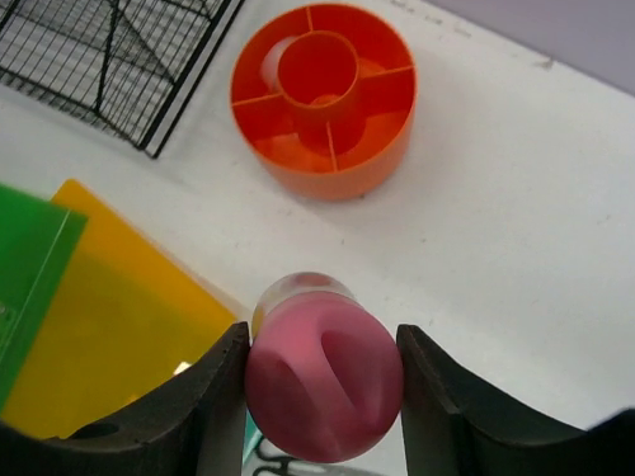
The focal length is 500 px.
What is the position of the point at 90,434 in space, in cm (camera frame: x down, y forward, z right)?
(2.8, 7.1, -3.2)

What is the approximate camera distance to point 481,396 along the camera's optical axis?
8.7 cm

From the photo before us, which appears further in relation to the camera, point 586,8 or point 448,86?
point 448,86

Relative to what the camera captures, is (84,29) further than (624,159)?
Yes

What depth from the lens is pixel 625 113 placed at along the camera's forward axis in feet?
1.500

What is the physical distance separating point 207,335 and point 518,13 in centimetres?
40.5

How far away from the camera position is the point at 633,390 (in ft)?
1.325

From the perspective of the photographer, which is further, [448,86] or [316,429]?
[448,86]

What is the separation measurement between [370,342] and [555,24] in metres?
0.431

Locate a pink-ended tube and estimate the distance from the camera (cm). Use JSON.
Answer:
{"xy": [324, 389], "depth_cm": 11.8}

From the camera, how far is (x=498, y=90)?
0.478 metres

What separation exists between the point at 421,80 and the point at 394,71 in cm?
11.5

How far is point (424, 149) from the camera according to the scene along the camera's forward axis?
0.475 metres

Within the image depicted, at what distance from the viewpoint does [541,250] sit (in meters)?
0.440

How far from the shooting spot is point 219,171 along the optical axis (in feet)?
1.628

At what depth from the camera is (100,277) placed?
0.479 m

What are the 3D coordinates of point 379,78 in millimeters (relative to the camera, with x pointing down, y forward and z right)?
(-124, 392, 48)

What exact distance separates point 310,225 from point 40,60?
35.4cm
